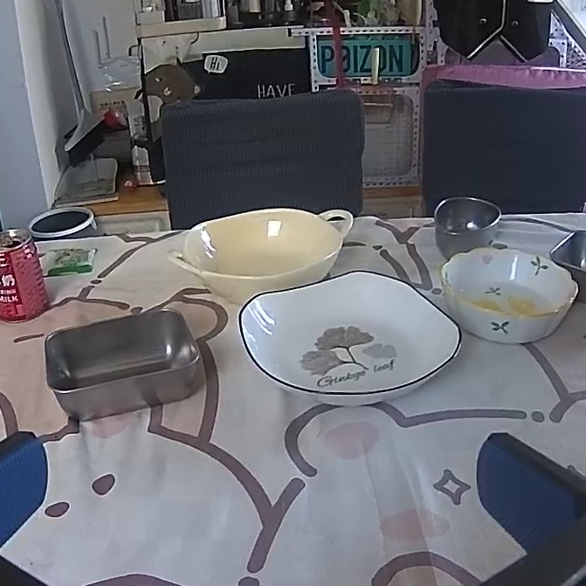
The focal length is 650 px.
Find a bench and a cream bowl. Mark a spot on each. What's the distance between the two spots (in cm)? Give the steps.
Bench: at (352, 523), depth ≈ 44.7 cm
Cream bowl: at (260, 252), depth ≈ 79.8 cm
Gap in the image plane ≈ 22.2 cm
Depth gap = 79.8 - 44.7 = 35.1 cm
Straight-line distance = sqrt(gap in the image plane^2 + depth gap^2) = sqrt(22.2^2 + 35.1^2) = 41.5 cm
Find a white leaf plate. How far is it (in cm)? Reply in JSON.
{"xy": [349, 335], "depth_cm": 66.4}
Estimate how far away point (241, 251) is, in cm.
79.8
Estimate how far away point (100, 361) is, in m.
0.634
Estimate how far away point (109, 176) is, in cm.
262.4
